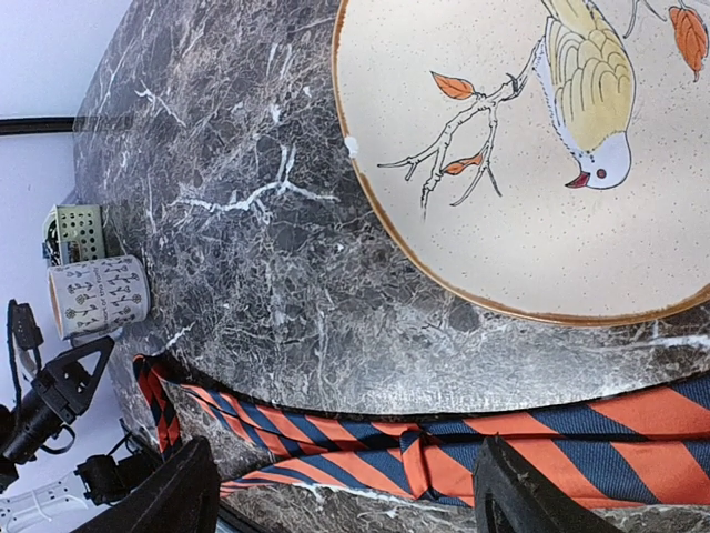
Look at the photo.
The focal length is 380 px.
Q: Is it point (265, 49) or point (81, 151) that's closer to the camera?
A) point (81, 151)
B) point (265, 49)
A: B) point (265, 49)
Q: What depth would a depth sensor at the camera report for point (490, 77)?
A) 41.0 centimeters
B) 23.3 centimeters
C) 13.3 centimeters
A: C) 13.3 centimeters
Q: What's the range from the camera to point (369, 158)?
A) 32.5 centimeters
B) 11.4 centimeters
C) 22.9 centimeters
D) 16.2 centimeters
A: D) 16.2 centimeters
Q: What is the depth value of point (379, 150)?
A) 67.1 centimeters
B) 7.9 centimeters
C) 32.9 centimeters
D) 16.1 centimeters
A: D) 16.1 centimeters
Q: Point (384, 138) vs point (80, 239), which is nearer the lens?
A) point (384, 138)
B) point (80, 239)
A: A) point (384, 138)
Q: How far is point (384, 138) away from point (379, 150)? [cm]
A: 0.6 centimeters
